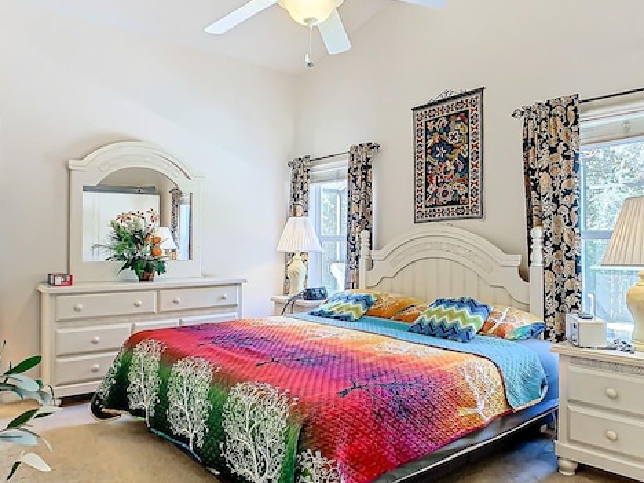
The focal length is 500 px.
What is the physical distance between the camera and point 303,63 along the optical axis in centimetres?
538

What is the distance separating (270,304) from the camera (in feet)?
18.0

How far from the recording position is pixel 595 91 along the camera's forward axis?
3284 millimetres

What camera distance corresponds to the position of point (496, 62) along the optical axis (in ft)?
12.5

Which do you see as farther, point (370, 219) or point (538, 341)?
point (370, 219)

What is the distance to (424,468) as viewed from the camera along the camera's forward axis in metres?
2.37

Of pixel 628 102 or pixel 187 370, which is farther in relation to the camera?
pixel 628 102

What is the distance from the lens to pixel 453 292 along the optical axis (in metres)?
3.94

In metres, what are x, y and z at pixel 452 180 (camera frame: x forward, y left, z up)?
(4.07, -1.03, 0.49)

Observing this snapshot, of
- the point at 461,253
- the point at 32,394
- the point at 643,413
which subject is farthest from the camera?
the point at 461,253

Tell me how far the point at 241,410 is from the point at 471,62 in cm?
315

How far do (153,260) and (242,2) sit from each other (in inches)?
92.3

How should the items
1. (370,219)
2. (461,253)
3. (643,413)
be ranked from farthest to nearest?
(370,219) > (461,253) > (643,413)

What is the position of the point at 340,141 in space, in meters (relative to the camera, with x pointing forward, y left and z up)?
(5.08, -0.18, 1.01)

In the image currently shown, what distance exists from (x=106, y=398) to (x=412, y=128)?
10.4ft

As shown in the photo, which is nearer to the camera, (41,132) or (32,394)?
(32,394)

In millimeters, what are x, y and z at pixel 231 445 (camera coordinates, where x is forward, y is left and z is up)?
(2227, 404, -909)

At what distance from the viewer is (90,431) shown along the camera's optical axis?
3.24m

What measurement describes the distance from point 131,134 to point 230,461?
10.7 ft

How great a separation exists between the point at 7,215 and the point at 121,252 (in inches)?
35.8

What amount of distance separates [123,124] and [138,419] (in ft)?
8.43

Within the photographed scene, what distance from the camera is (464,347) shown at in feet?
9.66

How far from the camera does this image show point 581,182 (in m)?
3.44
